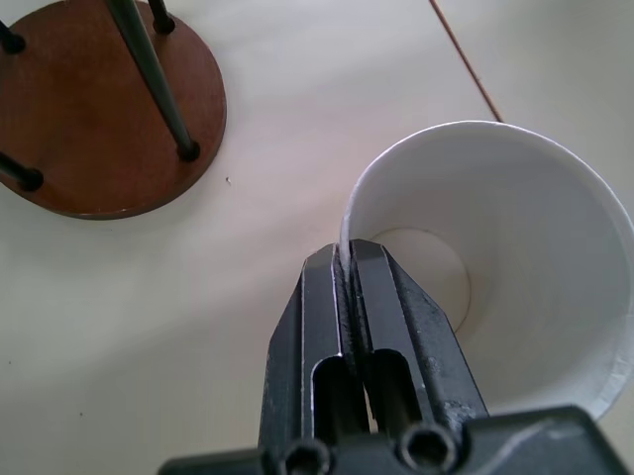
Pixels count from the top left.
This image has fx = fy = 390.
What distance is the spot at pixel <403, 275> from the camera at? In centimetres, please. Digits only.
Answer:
8
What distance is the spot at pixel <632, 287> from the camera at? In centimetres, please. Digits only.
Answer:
9
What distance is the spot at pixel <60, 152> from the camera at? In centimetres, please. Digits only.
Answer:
16
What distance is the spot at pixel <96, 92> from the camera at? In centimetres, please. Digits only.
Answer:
16
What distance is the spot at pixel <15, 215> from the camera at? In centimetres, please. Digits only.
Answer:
14
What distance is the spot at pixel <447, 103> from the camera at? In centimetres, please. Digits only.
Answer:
19
